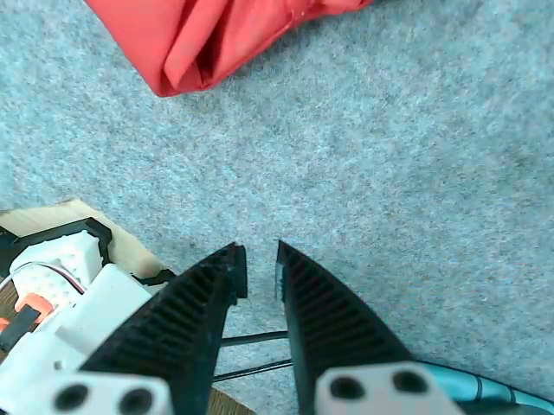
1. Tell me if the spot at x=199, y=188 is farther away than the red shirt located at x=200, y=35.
yes
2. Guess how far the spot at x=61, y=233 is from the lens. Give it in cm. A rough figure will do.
23 centimeters
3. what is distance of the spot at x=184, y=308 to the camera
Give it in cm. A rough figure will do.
10 centimeters
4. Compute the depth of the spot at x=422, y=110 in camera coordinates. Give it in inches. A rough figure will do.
6 inches
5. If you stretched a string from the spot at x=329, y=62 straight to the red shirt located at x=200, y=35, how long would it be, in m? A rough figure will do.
0.05 meters
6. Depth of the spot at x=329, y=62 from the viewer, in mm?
153 millimeters
